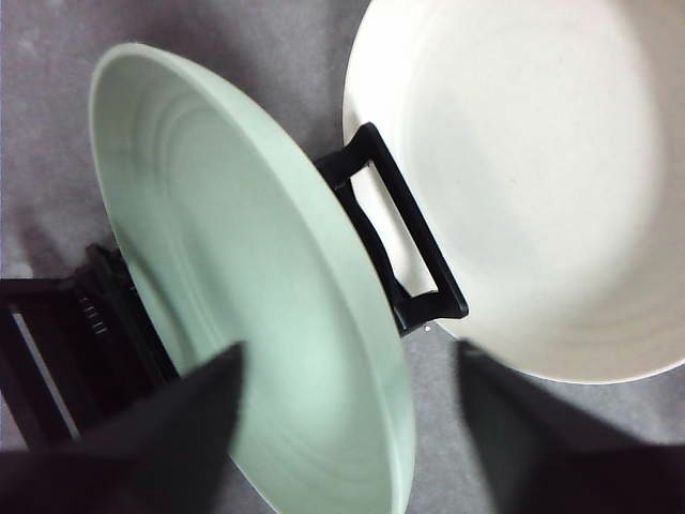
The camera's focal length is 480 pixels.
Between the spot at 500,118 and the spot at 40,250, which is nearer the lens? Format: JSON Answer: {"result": "spot at 500,118"}
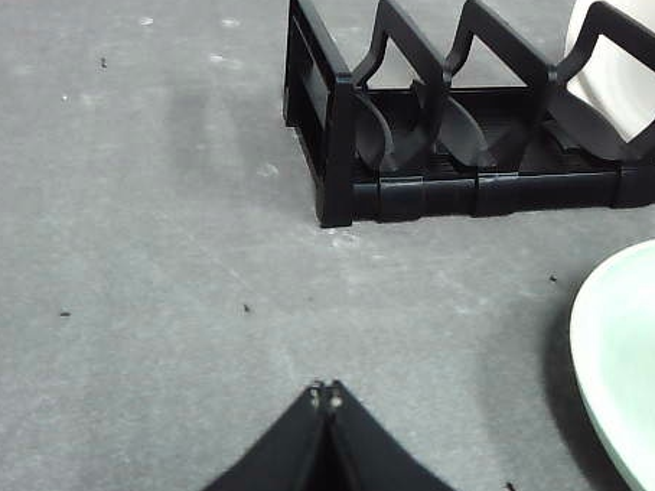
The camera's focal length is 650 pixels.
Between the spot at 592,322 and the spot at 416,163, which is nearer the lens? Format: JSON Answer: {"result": "spot at 592,322"}
